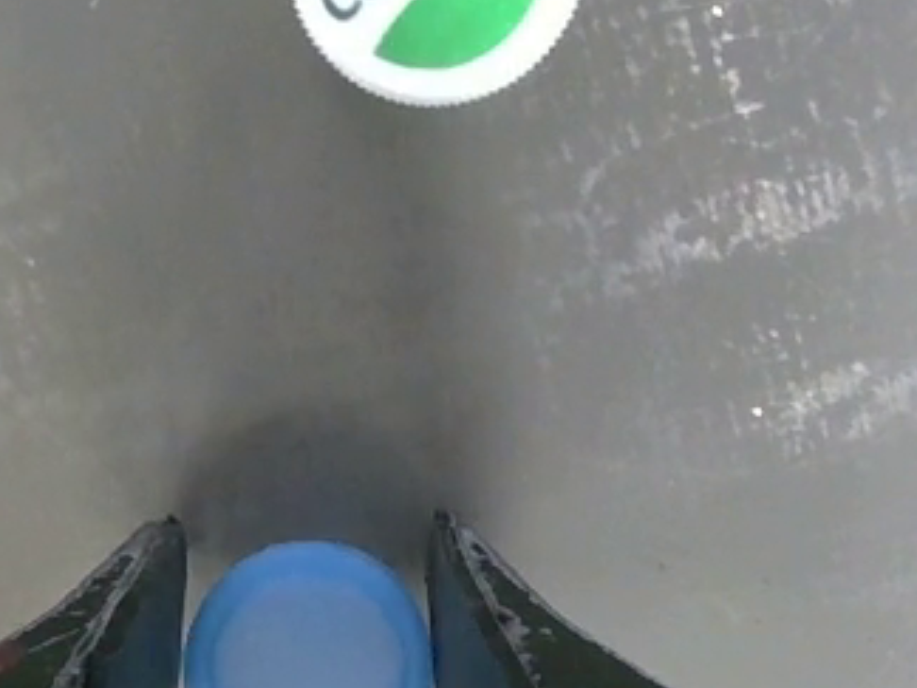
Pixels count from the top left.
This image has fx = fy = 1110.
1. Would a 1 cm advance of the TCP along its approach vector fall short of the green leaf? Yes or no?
Yes
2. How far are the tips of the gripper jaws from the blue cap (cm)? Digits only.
1.5
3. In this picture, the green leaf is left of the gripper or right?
right
